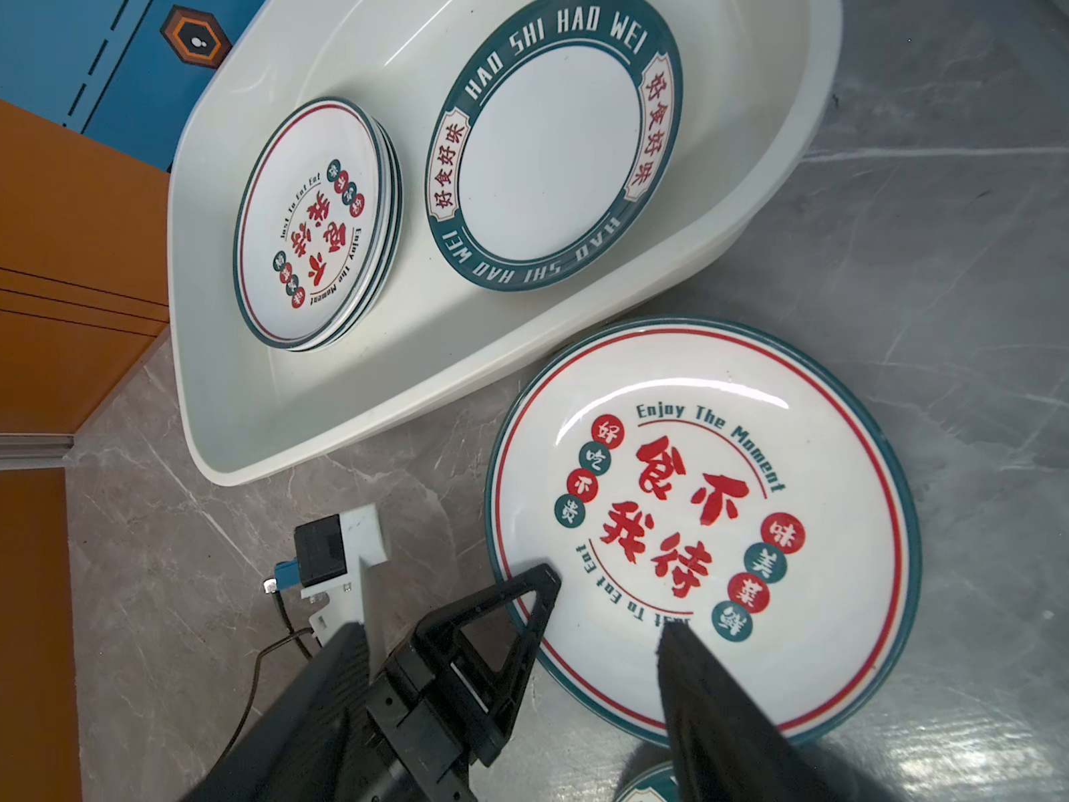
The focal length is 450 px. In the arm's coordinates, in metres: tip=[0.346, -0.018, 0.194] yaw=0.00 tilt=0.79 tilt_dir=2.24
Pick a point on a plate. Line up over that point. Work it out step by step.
Plate: at (697, 477)
Where the gripper would land: (677, 524)
Gap right in the image: about 0.011 m
Gap up in the image: about 0.024 m
Image right, in the arm's axes = (cos(yaw), sin(yaw)) = (cos(0.00), sin(0.00)) = (1.000, 0.000)
Image up, in the arm's axes = (-sin(yaw), cos(yaw)) = (0.000, 1.000)
Move = gap right * image right + gap up * image up = 0.011 * (1.000, 0.000) + 0.024 * (0.000, 1.000) = (0.011, 0.024) m
Target = tip + move = (0.346, -0.018) + (0.011, 0.024) = (0.357, 0.006) m
Distance to move = sqrt(0.011^2 + 0.024^2) = 0.026 m
Lined up already (within 0.02 m)? 0.026 >= 0.02, so no
